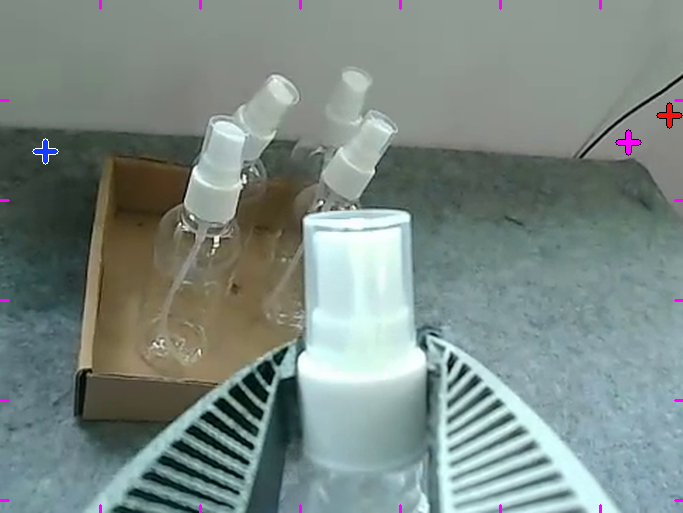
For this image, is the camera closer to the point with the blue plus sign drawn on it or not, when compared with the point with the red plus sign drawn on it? Yes
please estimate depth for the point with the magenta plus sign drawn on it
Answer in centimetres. 69.1
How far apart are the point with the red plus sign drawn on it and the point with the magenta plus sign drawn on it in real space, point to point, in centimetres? 4.8
